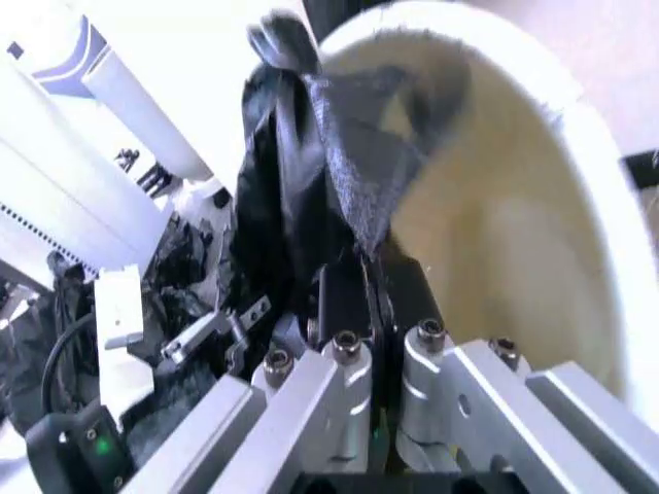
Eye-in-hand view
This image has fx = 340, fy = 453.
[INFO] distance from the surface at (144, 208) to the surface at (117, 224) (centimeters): 10.7
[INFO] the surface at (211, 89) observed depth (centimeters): 61.5
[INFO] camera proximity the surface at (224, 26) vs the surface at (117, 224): surface at (224, 26)
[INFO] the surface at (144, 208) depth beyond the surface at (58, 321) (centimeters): 42.1
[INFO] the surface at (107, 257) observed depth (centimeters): 106.2
